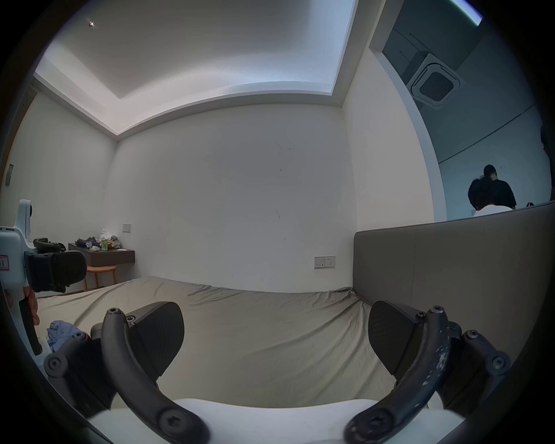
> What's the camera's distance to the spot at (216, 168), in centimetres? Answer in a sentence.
Looking through the camera, the spot at (216, 168) is about 140.9 cm away.
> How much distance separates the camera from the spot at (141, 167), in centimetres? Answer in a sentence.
In camera coordinates, the spot at (141, 167) has a depth of 146.2 cm.
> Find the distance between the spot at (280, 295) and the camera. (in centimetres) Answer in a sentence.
The distance from the camera to the spot at (280, 295) is 119.3 cm.
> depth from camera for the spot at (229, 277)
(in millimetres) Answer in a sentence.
Seen from the camera, the spot at (229, 277) lies at a depth of 1311 mm.
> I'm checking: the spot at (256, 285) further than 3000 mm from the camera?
no
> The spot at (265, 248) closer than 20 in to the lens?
no
